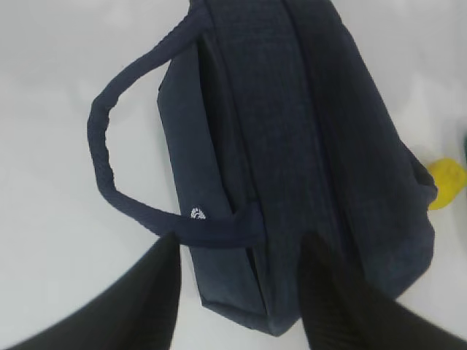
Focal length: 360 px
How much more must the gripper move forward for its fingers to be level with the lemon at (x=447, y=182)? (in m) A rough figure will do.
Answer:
I'd say 0.27 meters.
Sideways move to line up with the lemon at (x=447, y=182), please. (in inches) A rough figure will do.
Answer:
Roughly 9 inches to the right for the lemon at (x=447, y=182).
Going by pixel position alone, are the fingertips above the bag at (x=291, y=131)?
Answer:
No.
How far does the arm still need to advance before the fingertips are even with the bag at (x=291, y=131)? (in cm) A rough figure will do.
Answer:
Roughly 8 centimeters.
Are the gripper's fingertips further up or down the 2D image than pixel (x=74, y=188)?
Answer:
The gripper's fingertips are further down in the 2D image.
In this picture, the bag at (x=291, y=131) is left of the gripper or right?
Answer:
Right, judging by the image.
